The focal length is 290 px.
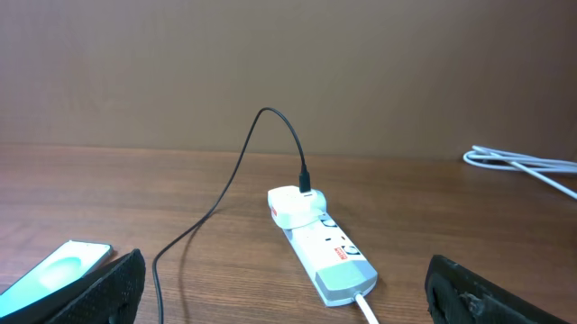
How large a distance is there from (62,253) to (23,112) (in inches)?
20.50

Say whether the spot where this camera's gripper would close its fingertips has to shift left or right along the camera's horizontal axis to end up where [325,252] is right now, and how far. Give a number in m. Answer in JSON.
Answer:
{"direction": "right", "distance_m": 0.045}

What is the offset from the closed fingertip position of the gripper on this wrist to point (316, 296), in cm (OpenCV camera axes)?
(3.3, 10.8, 21.2)

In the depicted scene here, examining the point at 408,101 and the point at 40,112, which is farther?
the point at 40,112

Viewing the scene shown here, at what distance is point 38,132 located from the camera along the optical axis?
697 mm

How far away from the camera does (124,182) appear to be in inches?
21.04

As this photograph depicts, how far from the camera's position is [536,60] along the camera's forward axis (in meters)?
0.529

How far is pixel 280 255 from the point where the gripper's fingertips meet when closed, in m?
0.281

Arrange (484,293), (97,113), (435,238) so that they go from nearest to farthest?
(484,293), (435,238), (97,113)

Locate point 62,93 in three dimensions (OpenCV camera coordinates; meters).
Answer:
(-0.499, -0.152, 0.648)

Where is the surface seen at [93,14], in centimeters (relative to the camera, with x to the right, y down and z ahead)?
(-37.8, -28.8, 57.0)

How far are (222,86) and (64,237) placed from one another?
0.375 m

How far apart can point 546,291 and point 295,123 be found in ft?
1.519

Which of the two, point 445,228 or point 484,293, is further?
point 445,228

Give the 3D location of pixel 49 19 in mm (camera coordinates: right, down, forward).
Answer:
(-475, -285, 583)

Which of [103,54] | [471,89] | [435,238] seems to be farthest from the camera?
[103,54]

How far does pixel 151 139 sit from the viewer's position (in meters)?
0.674

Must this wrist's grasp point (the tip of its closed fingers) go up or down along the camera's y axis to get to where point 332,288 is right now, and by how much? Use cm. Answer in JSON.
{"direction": "down", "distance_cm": 9.1}

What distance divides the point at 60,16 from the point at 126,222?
1.518 ft

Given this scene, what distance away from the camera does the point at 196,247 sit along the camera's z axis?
375 millimetres

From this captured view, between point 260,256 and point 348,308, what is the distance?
12.1 cm

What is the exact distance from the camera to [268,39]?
0.559 meters

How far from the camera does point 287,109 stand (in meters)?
0.614

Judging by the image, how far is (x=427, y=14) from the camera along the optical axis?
1.687 ft

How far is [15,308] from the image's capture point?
0.288 meters

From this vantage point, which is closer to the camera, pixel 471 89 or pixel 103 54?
pixel 471 89

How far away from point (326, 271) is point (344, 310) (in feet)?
0.132
